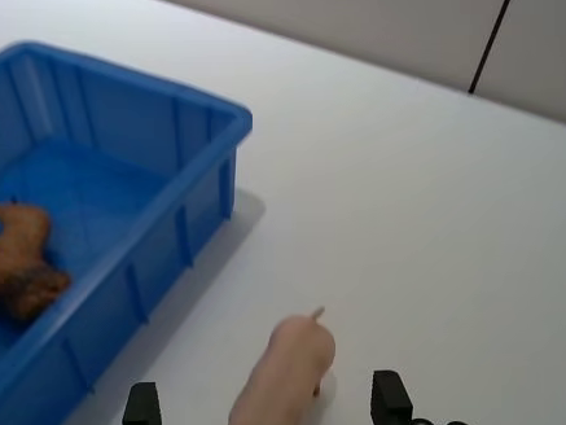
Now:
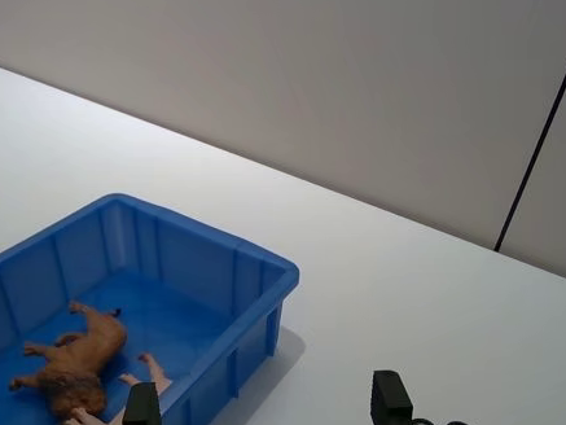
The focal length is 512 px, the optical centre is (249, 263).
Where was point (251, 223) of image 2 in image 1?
[196, 79]
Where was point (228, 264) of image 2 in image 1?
[168, 115]
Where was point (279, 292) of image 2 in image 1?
[227, 140]
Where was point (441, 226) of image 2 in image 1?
[408, 69]
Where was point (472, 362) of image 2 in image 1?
[446, 210]
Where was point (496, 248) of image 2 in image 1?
[471, 88]
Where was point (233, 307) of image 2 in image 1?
[181, 170]
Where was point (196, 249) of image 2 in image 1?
[129, 103]
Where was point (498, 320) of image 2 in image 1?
[472, 165]
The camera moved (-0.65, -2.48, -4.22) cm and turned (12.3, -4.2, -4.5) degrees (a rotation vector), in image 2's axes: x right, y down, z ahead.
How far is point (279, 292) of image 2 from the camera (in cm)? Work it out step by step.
Match in image 1: (227, 140)
Lens distortion: small
Without the rotation = (227, 140) rotated by (-12.3, 4.2, 4.5) degrees = (270, 252)
Disparity in y = 252 - 292 = -40 px
Pixels from centre = 252 - 263 = -11 px
Depth = (focal length × move down - pixels from centre × move ahead) / disparity = (512 × (-2.48) - (-11) × (-4.22)) / (-40) = (-1269.76 - 46.42) / (-40) = -1316.18 / (-40) = 32.9 cm
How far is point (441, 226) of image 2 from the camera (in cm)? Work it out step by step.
Match in image 1: (408, 69)
Lens distortion: small
Without the rotation = (408, 69) rotated by (-12.3, 4.2, 4.5) degrees = (451, 197)
Disparity in y = 197 - 226 = -29 px
Pixels from centre = 197 - 263 = -66 px
Depth = (focal length × move down - pixels from centre × move ahead) / disparity = (512 × (-2.48) - (-66) × (-4.22)) / (-29) = (-1269.76 - 278.52) / (-29) = -1548.28 / (-29) = 53.4 cm
